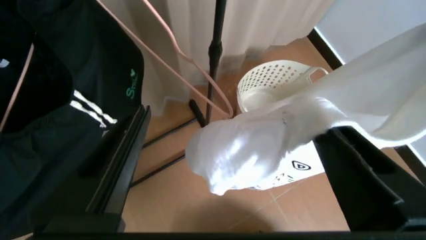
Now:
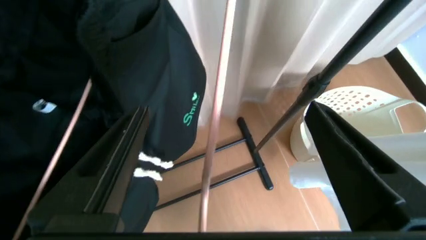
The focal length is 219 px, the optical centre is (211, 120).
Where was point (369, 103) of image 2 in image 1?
[292, 74]
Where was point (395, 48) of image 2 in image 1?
[313, 29]
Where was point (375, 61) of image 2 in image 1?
[300, 41]
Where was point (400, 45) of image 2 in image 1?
[316, 27]
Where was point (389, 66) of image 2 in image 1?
[312, 44]
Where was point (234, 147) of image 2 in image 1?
[188, 126]
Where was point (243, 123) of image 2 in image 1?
[194, 104]
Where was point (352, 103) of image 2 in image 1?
[280, 76]
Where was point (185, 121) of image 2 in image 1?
[128, 94]
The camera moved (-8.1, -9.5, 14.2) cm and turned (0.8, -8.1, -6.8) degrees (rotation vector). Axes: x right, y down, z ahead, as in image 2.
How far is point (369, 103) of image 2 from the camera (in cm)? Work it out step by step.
Same point in image 1: (292, 74)
Lens distortion: small
Corrected for the turn = (292, 74) rotated by (-0.8, 8.1, 6.8) degrees = (334, 87)
Shift in x = 334 - 369 = -35 px
Pixels from centre = 334 - 211 = 123 px
Depth = (focal length · move right - pixels from centre · move ahead) / shift = (219 · (-8.1) - 123 · 14.2) / (-35) = (-1773.9 - 1746.6) / (-35) = -3520.5 / (-35) = 100.6 cm
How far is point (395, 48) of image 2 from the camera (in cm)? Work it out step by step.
Same point in image 1: (313, 29)
Lens distortion: small
Corrected for the turn = (313, 29) rotated by (-0.8, 8.1, 6.8) degrees = (364, 41)
Shift in x = 364 - 395 = -31 px
Pixels from centre = 364 - 211 = 153 px
Depth = (focal length · move right - pixels from centre · move ahead) / shift = (219 · (-8.1) - 153 · 14.2) / (-31) = (-1773.9 - 2172.6) / (-31) = -3946.5 / (-31) = 127.3 cm
